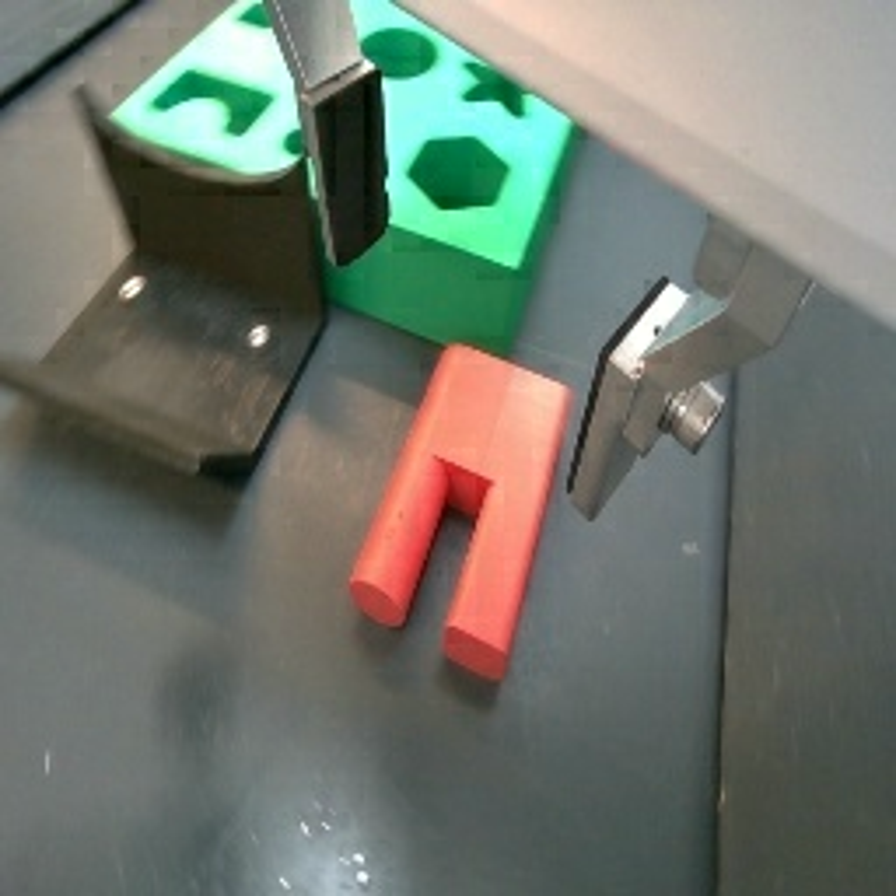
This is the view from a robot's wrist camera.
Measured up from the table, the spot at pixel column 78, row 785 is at 0.0 cm.
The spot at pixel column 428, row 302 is 2.0 cm above the table.
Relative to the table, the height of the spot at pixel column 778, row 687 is 2.3 cm.
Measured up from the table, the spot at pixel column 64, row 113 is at 0.0 cm.
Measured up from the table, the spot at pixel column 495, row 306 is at 3.0 cm.
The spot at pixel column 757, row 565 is 1.7 cm above the table.
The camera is 20.5 cm above the table.
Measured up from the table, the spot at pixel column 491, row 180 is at 3.7 cm.
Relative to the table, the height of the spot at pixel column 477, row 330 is 1.6 cm.
